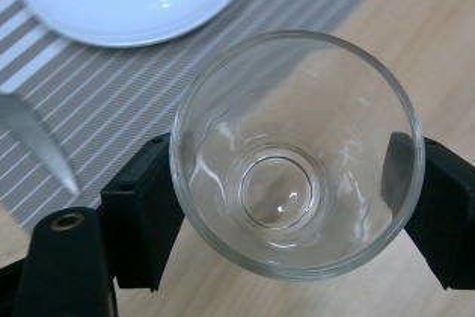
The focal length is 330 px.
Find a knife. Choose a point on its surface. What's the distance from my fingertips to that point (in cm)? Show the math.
Where the fingertips would meet: pixel (287, 165), depth ≈ 11.4 cm
Knife: pixel (11, 113), depth ≈ 24.3 cm
Forward = object depth - fingertip depth = 24.3 - 11.4 = 12.9 cm
Right of the fingertips ≈ -19.6 cm
Down from the fingertips ≈ -3.0 cm
Straight-line distance = √(forward² + right² + down²) = √(12.9² + (-19.6)² + (-3.0)²) = 23.7 cm
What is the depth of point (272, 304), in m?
0.21
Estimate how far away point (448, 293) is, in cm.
20.5
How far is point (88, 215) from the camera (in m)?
0.07
